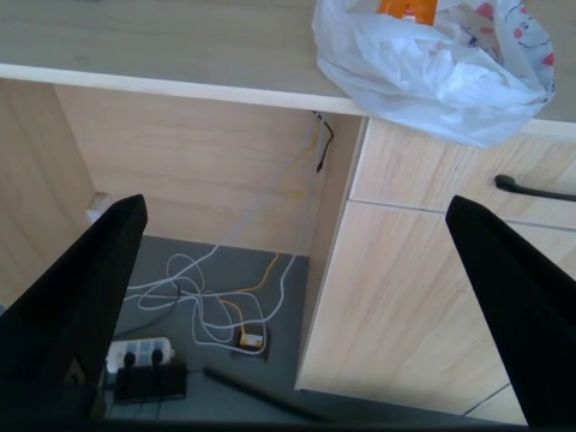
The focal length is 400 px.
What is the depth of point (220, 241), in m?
1.360
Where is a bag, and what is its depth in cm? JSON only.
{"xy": [433, 60], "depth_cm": 32.0}
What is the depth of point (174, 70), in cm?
43.2
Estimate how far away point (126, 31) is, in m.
0.488
